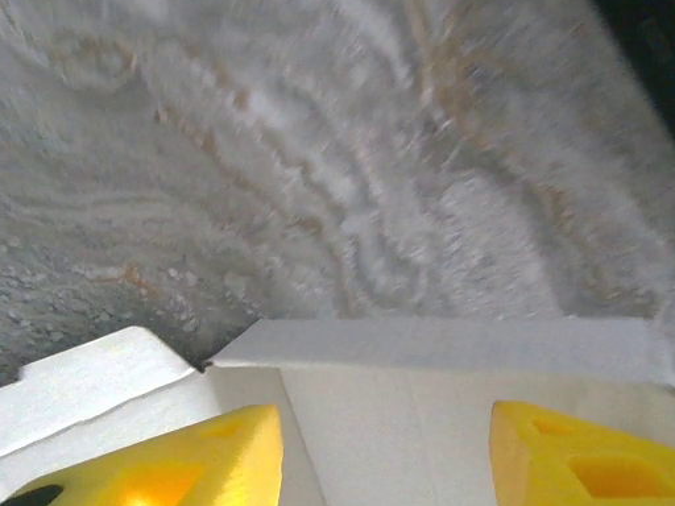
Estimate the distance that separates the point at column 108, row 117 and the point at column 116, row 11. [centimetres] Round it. 3 centimetres
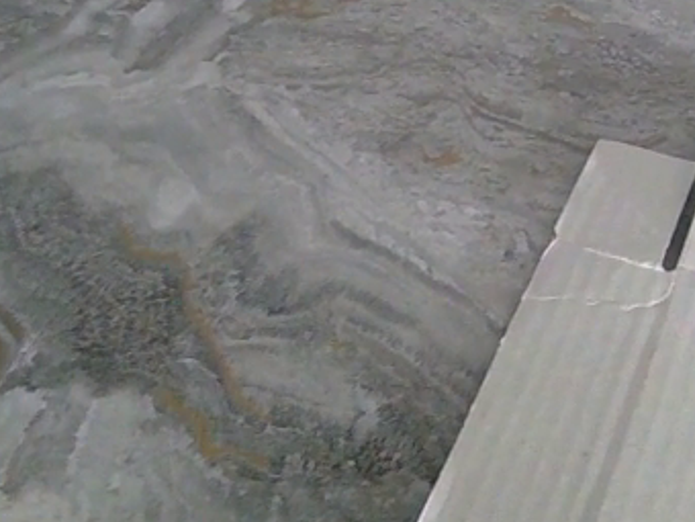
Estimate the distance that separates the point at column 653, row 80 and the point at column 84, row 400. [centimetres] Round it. 16 centimetres
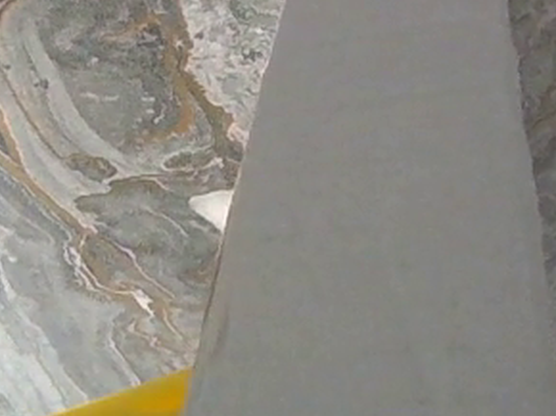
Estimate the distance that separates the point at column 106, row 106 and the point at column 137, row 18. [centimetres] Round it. 2 centimetres
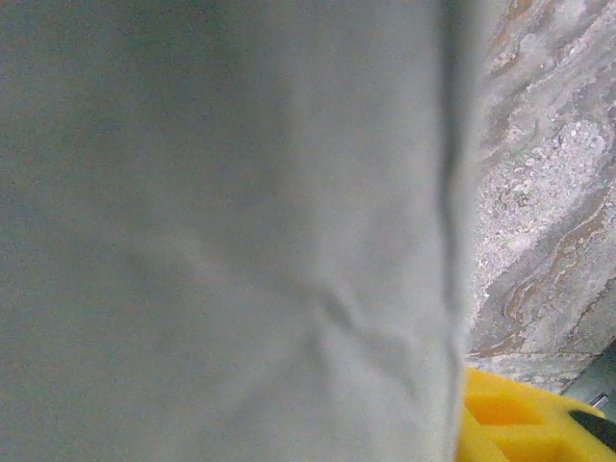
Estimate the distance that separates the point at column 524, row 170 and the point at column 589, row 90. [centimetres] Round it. 4 centimetres
